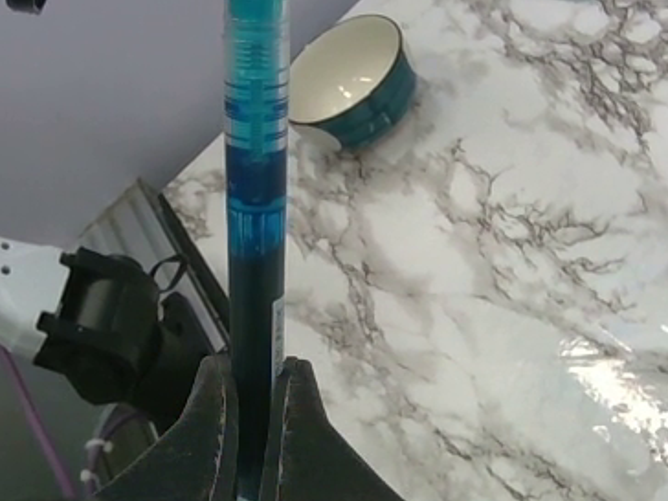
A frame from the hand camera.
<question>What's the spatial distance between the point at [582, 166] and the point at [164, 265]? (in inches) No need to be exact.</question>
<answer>Around 15 in.</answer>
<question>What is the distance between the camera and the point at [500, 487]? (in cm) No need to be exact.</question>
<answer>Around 40 cm.</answer>
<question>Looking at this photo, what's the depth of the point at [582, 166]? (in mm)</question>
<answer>Around 489 mm.</answer>
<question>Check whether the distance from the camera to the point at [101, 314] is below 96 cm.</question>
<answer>Yes.</answer>
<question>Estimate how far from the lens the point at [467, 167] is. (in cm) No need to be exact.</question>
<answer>Around 54 cm.</answer>
